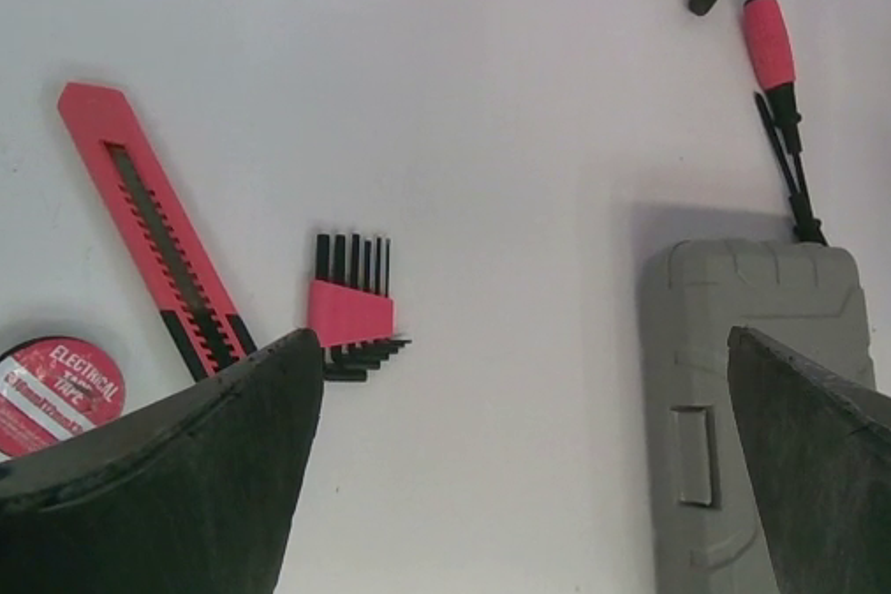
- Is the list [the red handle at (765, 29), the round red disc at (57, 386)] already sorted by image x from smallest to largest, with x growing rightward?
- no
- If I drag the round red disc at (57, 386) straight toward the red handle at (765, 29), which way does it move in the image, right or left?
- right
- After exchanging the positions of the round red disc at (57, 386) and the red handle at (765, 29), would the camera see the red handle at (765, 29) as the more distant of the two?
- no
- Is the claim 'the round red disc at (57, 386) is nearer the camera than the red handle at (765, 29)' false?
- no
